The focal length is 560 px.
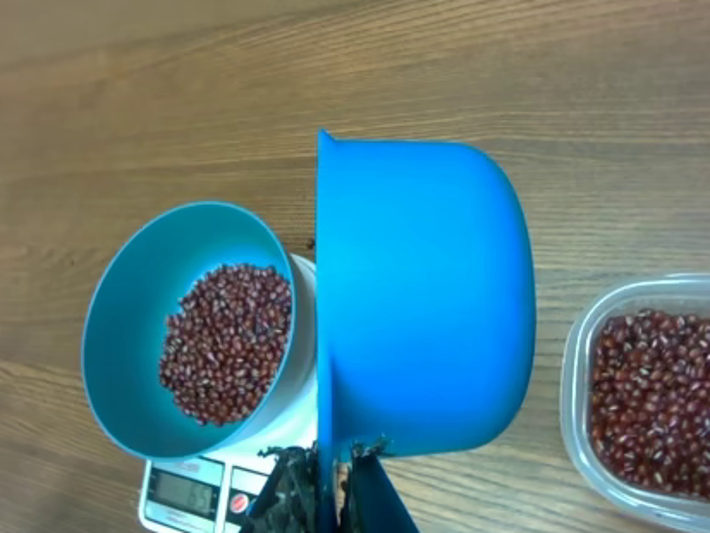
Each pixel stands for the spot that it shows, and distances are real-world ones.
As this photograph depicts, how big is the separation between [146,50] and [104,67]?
6.4 cm

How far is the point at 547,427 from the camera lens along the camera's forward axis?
13.54 inches

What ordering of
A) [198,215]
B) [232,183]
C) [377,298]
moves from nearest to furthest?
[377,298], [198,215], [232,183]

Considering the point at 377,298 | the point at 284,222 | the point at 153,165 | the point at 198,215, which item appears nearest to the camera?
the point at 377,298

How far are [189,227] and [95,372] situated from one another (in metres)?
0.117

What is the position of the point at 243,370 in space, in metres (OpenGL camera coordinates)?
(-0.078, -0.072, -0.385)

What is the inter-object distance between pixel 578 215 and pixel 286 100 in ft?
0.921

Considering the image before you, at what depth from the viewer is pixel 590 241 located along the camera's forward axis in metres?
0.371

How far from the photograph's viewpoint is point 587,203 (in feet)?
1.244

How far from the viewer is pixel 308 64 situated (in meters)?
0.518

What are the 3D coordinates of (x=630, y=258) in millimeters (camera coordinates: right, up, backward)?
(175, 5, -358)

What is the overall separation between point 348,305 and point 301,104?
17.63 inches

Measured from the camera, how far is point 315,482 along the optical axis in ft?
0.253

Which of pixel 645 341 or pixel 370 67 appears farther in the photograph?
pixel 370 67

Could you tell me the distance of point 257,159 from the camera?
506mm

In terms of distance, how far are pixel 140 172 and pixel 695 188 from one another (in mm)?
481

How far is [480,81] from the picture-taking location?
1.449ft

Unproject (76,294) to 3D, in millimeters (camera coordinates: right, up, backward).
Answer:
(-273, -28, -540)

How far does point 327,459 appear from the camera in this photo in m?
0.079

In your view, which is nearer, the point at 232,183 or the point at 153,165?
the point at 232,183

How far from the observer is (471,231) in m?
0.095

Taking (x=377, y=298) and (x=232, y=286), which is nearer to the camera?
(x=377, y=298)

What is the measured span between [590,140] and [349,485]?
14.76 inches
